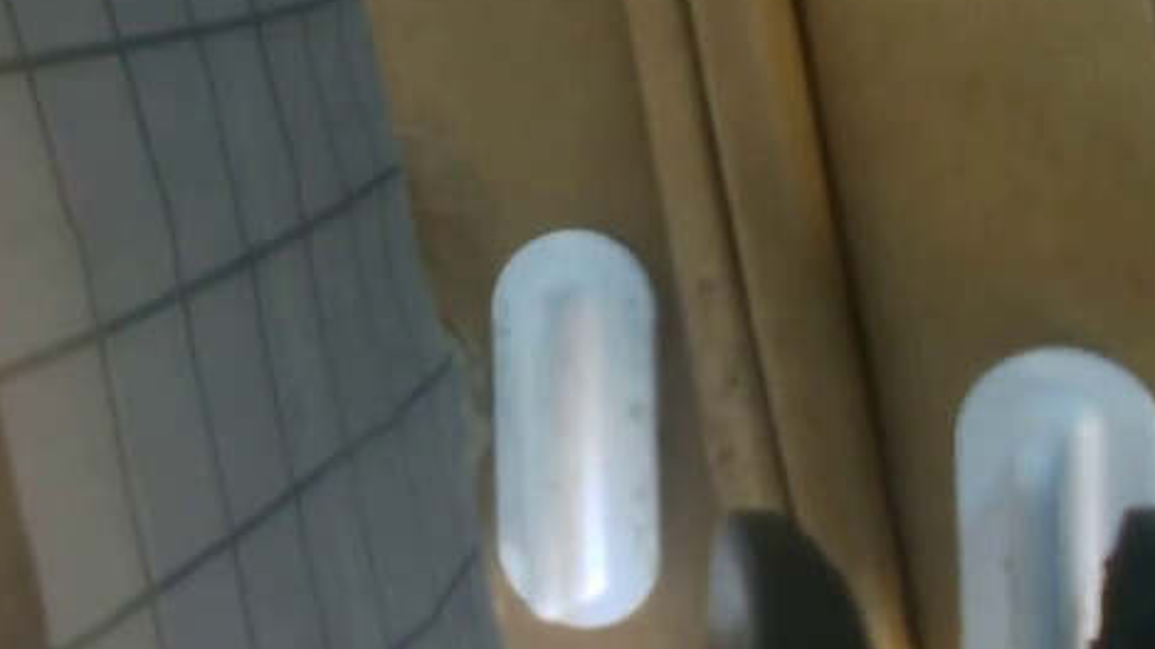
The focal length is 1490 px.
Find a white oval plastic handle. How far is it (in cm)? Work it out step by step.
Pixel: (573, 294)
Edge pixels: (572, 230), (578, 625)
Apparent size = sqrt((578 - 572)^2 + (625 - 230)^2) = 395 px
Real size: about 4.1 cm
Depth = focal length * real size / apparent size = 1490 * 4.1 / 395 = 15.5 cm
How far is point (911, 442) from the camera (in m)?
0.142
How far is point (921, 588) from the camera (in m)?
0.144
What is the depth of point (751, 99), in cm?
13.6
